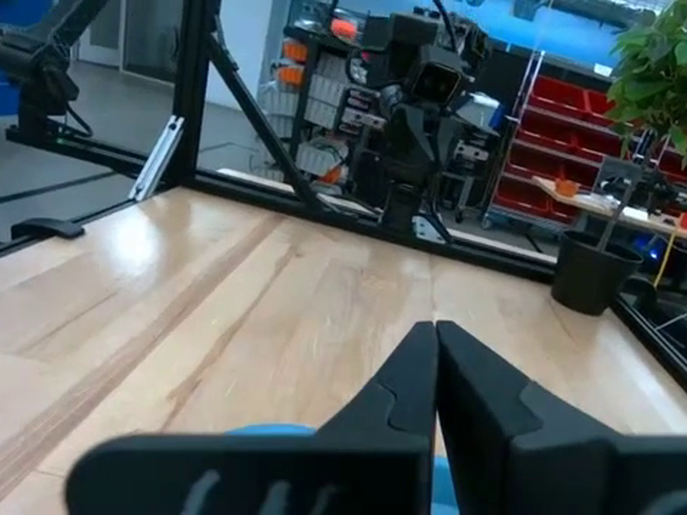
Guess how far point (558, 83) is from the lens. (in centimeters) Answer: 407.6 cm or so.
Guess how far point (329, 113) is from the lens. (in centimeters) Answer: 263.6 cm or so.
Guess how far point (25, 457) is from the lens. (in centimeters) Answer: 26.2 cm or so.
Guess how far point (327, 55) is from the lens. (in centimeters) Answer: 262.2 cm or so.
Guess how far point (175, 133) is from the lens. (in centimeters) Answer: 70.5 cm or so.
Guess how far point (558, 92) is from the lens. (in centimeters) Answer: 407.7 cm or so.
